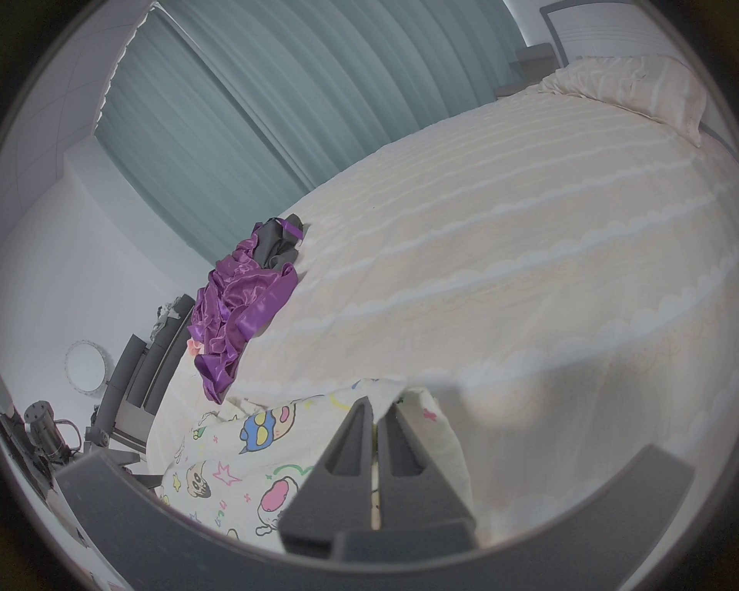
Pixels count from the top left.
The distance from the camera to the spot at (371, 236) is 279 mm.
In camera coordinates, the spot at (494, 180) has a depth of 207 mm.
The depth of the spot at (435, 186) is 276 mm.
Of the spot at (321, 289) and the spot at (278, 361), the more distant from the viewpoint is the spot at (321, 289).
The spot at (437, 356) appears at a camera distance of 124 mm.
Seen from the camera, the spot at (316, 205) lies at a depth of 677 mm.
